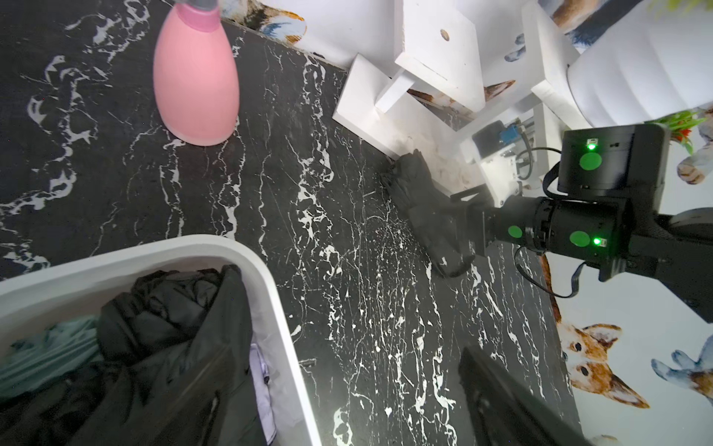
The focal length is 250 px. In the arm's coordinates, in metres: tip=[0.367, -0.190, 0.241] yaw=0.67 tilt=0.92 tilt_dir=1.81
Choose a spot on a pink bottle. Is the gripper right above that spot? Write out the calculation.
Pink bottle: at (196, 84)
Where the gripper would land: (285, 338)
Gap right in the image ≈ -0.089 m
Gap up in the image ≈ 0.200 m
Image right, in the arm's axes = (cos(yaw), sin(yaw)) = (cos(0.67), sin(0.67)) = (0.784, 0.621)
Image up, in the arm's axes = (-sin(yaw), cos(yaw)) = (-0.621, 0.784)
Move = gap right · image right + gap up · image up = -0.089 · (0.784, 0.621) + 0.200 · (-0.621, 0.784) = (-0.194, 0.102) m
New position = tip + move = (0.367, -0.190) + (-0.194, 0.102) = (0.173, -0.088) m
Length of the move = √((-0.194)² + 0.102²) = 0.219 m
Lined up (within 0.02 m)? 0.219 ≥ 0.02, so no
